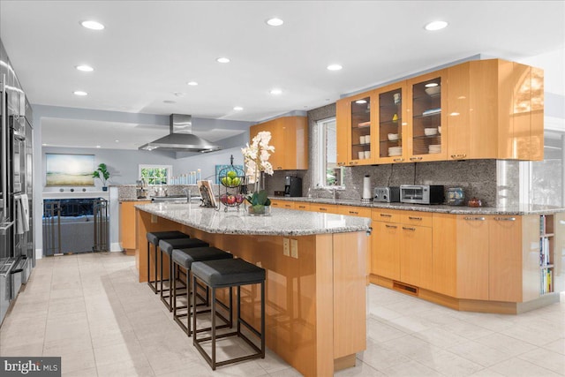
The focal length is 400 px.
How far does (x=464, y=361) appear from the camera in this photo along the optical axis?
2.56 m

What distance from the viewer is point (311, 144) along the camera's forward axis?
6844 mm

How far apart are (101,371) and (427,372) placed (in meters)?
1.99

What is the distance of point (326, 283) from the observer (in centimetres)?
233

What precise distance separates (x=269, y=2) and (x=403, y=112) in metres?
2.28

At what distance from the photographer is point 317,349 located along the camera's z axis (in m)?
2.29

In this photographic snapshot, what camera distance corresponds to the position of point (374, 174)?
540cm

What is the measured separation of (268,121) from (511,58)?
411cm

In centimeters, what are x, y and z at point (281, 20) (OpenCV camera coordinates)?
(-1, -131, 312)

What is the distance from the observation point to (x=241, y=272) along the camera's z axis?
247 cm

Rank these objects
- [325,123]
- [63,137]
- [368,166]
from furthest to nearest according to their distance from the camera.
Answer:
[63,137] > [325,123] > [368,166]

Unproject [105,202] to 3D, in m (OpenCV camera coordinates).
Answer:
(-3.25, 0.26, 7.33)

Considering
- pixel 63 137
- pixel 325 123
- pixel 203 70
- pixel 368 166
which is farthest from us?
pixel 63 137

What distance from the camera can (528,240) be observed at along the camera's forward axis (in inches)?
136

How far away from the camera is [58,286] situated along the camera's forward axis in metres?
4.48

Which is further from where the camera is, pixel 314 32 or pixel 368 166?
pixel 368 166

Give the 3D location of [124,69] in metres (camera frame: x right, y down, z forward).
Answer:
(-1.75, -1.31, 4.40)

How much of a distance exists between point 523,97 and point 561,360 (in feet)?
7.93

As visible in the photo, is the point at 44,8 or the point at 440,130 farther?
the point at 440,130

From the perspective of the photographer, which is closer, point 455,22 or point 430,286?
point 455,22

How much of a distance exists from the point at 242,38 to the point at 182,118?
399cm

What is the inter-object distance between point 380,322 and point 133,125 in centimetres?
607

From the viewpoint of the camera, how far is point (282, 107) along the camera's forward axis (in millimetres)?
6625
